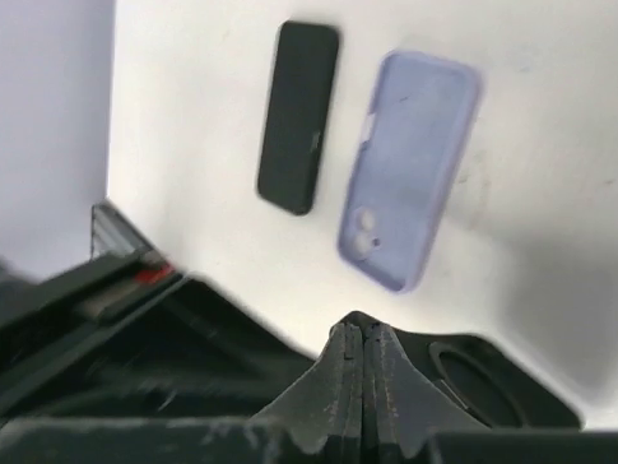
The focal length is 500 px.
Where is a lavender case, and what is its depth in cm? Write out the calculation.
Position in the image: (424, 98)
Endpoints: (374, 279), (436, 58)
Size in pixels = √((436 − 374)² + (279 − 58)²) = 230 px
Actual size ≈ 15.2 cm
Distance from the camera = focal length × actual size ÷ size in pixels = 500 × 15.2 ÷ 230 = 33.0 cm
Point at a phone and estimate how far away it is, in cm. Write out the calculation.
Position in the image: (309, 46)
Endpoints: (283, 208), (311, 23)
Size in pixels = √((311 − 283)² + (208 − 23)²) = 187 px
Actual size ≈ 14.4 cm
Distance from the camera = focal length × actual size ÷ size in pixels = 500 × 14.4 ÷ 187 = 38.5 cm
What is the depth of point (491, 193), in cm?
28.9
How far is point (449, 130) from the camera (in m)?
0.301
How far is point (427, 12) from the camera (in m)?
0.305
